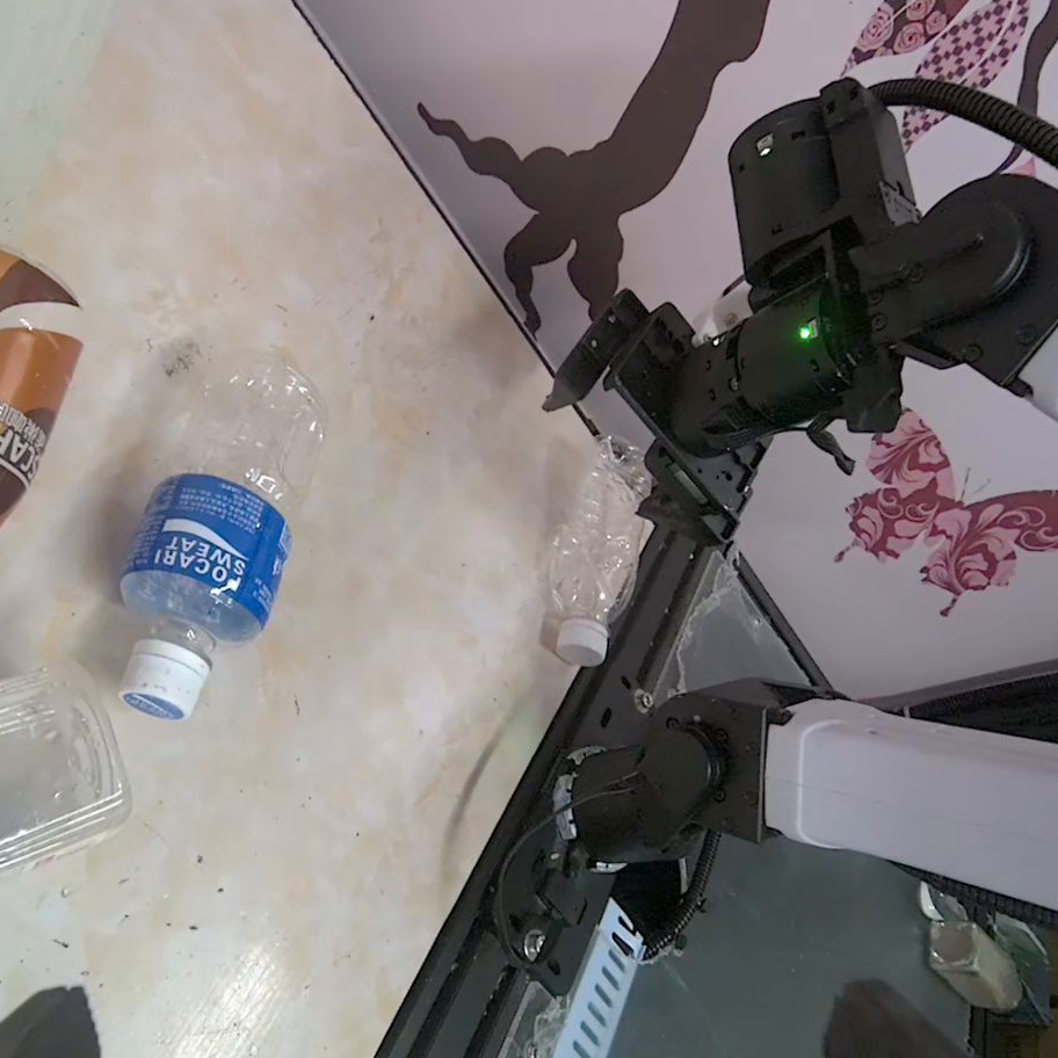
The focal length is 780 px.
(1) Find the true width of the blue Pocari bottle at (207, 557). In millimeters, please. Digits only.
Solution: 61
